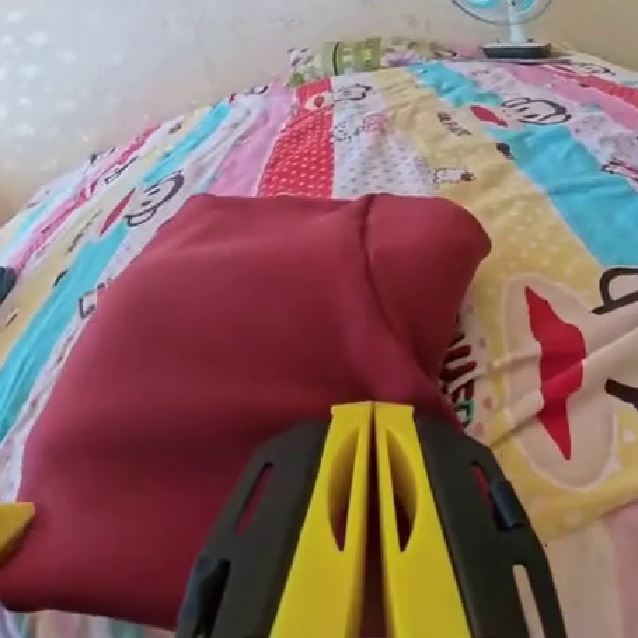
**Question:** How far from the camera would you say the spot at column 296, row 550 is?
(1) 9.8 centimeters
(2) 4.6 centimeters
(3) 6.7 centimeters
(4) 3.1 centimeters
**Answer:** (3) 6.7 centimeters

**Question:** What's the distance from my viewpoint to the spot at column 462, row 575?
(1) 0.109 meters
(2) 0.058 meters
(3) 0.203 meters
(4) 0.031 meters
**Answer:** (2) 0.058 meters

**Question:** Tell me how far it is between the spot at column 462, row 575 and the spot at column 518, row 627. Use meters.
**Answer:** 0.015 meters

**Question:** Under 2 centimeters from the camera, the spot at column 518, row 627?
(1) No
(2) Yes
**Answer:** (1) No

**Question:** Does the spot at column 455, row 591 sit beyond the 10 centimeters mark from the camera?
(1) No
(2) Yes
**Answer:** (1) No

